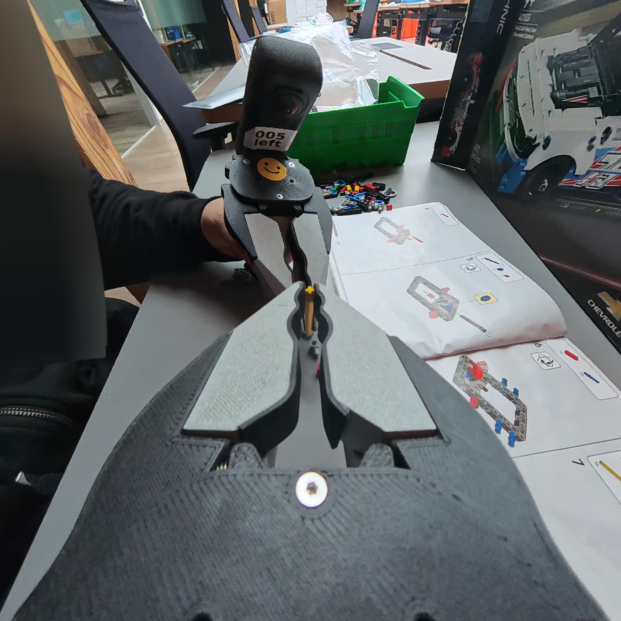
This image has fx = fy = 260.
Question: Compute the depth of pixel column 291, row 427 in camera coordinates. No need to be exact.
Answer: 8 cm

Question: Does pixel column 585, row 417 fall at a range of less than 30 cm from the camera?
Answer: yes

Question: What depth does the camera see pixel column 511, row 62 at? No need to be exact.
Answer: 34 cm

Question: What's the distance from my viewpoint to pixel column 144, row 259? No need to be exact.
Answer: 34 cm

Question: Pixel column 286, row 146 — depth? No need to be exact.
Answer: 22 cm

Question: Which is farther from the spot the photo was taken from, pixel column 486, row 412 or pixel column 390, row 11?
Answer: pixel column 390, row 11

Question: How long would a straight line from pixel column 585, row 417 to pixel column 390, row 11 be? No need to be exact.
Answer: 629 cm

